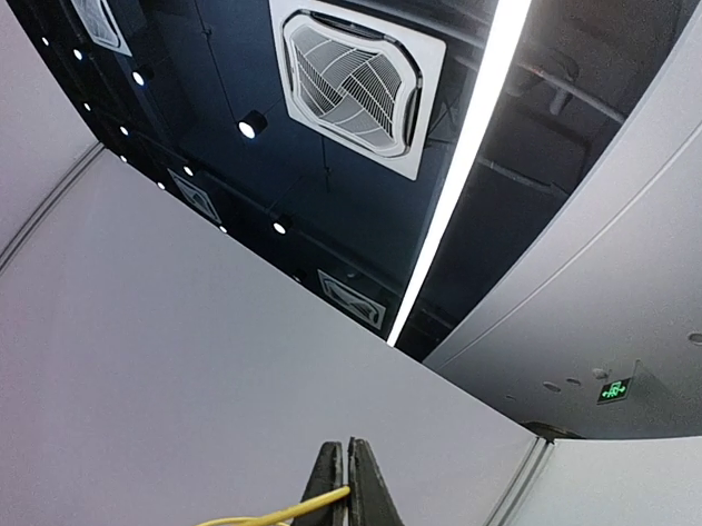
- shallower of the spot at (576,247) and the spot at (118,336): The spot at (118,336).
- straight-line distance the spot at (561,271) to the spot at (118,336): 7 feet.
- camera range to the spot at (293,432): 2 feet.
